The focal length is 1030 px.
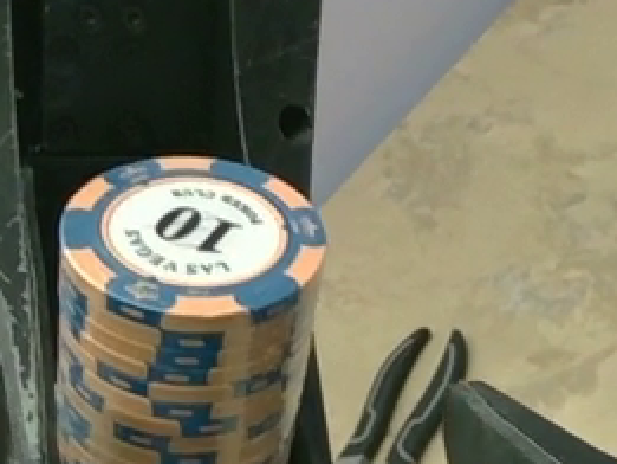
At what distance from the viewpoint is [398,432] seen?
630mm

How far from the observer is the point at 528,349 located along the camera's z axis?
615 mm

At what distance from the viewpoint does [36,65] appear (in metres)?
0.225

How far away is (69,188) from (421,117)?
2.049 ft

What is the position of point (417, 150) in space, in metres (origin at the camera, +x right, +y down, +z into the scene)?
(0.083, -0.065, 0.806)

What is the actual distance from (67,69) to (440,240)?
1.702 feet

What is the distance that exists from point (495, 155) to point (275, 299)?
62.2 cm

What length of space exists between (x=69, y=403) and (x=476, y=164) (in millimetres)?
615

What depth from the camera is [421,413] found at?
0.615 meters

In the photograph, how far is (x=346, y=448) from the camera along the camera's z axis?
63.0cm

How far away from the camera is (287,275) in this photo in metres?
0.148

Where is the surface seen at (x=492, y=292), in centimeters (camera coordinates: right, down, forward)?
(11.5, 3.6, 66.2)

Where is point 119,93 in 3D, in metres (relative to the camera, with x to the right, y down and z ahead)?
(-0.043, -0.032, 0.230)

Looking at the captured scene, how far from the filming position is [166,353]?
0.144 m

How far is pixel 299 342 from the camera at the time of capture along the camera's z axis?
15.4 centimetres

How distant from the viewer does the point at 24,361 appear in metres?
0.178

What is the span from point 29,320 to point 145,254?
1.76 inches
